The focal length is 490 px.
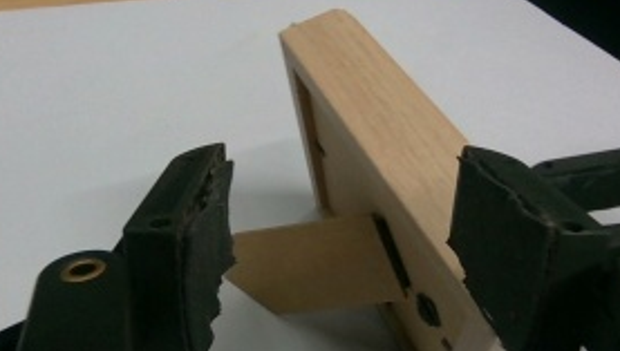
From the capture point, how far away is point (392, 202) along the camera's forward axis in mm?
135

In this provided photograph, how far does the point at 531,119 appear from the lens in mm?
390

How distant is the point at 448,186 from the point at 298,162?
0.17 m

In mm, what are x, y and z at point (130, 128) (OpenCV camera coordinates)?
(-104, -27, 278)

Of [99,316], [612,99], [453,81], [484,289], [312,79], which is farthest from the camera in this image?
[612,99]

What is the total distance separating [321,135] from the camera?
0.669ft

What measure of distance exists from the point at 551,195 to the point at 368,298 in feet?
0.40

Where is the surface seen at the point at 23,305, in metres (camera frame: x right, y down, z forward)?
(-0.117, 0.053, 0.195)

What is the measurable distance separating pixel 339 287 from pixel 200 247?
0.408ft

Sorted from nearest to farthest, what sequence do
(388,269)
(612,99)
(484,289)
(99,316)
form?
(99,316) < (484,289) < (388,269) < (612,99)

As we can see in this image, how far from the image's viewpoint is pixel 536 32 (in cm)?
51.9

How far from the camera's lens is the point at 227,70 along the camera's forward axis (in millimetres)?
339

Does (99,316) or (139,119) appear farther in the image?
(139,119)

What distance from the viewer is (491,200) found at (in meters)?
0.08

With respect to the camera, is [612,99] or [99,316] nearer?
[99,316]

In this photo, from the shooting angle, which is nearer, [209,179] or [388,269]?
[209,179]

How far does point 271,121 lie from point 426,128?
180 mm

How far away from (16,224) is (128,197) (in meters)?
0.05

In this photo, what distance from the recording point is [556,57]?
48.6 cm

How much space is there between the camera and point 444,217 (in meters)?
0.13

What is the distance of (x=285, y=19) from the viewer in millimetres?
408

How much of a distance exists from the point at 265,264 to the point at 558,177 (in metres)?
0.12

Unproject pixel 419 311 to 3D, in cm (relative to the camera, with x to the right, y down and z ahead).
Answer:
(4.0, 5.0, 17.9)
